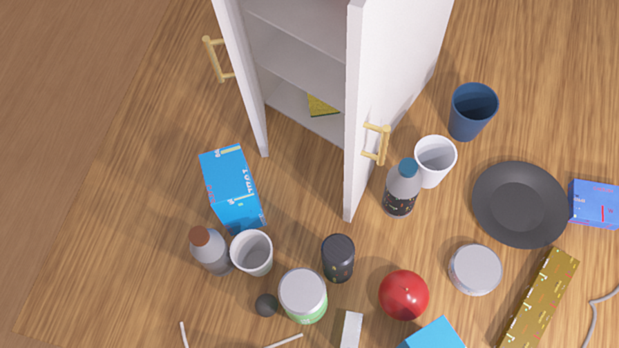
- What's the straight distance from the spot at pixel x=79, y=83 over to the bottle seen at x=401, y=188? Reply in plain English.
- Around 183.4 centimeters, point to point.
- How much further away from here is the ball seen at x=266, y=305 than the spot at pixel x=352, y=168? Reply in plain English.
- Roughly 13.3 centimeters.
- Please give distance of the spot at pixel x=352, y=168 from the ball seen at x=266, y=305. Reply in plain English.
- That's roughly 29.3 centimeters.
